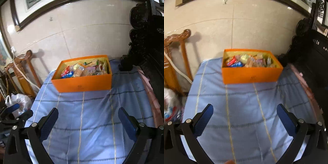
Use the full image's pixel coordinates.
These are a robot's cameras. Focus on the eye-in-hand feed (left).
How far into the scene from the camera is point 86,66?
513 millimetres

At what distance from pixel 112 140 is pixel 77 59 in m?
0.527

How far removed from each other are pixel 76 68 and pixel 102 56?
0.191 meters

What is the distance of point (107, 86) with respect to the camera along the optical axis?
1.330 feet

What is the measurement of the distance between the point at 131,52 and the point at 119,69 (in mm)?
157

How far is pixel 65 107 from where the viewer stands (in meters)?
0.416

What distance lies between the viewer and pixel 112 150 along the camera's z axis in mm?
206

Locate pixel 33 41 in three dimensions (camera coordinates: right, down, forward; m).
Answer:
(-0.427, -0.354, 0.529)

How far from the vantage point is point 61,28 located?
0.448m

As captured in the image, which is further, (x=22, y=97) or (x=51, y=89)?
(x=22, y=97)

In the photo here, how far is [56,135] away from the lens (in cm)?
30.8

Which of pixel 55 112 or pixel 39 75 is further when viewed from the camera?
pixel 39 75

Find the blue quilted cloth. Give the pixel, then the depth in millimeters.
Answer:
(88,127), 309 millimeters

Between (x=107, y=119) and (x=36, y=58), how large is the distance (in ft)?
2.527

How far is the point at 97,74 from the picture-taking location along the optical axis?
445 mm

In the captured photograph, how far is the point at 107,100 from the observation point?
38.2 centimetres

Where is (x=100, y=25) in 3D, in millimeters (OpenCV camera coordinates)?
(109, -359, 399)
